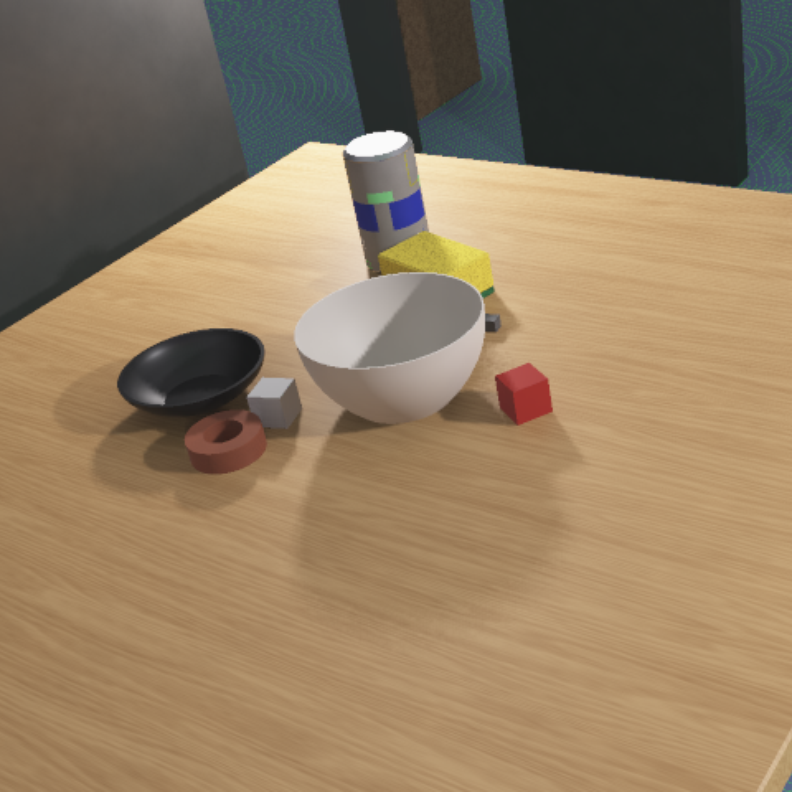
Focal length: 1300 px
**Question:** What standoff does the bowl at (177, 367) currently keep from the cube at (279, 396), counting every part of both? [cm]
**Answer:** 0.9 centimetres

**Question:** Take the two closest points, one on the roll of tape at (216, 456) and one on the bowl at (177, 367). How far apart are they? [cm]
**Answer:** 0.9 centimetres

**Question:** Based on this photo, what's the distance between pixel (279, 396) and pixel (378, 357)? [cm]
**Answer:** 10.4 centimetres

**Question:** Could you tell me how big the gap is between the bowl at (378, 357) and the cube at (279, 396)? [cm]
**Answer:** 1.8 centimetres

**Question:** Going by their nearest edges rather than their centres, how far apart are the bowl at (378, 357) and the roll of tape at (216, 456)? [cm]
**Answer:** 5.2 centimetres

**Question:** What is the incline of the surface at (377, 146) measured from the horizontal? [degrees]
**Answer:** 1°

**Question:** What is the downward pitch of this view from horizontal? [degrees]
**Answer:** 31°

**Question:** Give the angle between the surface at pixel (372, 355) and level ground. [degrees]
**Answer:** 52°

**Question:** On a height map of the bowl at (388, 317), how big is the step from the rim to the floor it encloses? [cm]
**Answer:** 6.8 centimetres

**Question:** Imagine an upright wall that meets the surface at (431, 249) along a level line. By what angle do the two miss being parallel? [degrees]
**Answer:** 90°

